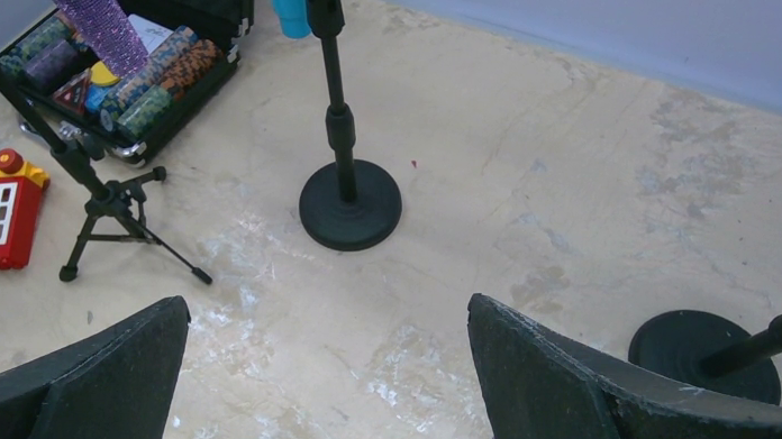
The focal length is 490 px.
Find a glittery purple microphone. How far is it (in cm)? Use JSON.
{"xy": [87, 1], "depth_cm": 33.9}
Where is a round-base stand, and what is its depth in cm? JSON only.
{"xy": [348, 226], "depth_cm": 50.3}
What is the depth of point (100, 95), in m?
0.632
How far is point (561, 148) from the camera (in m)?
0.538
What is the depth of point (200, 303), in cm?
49.6
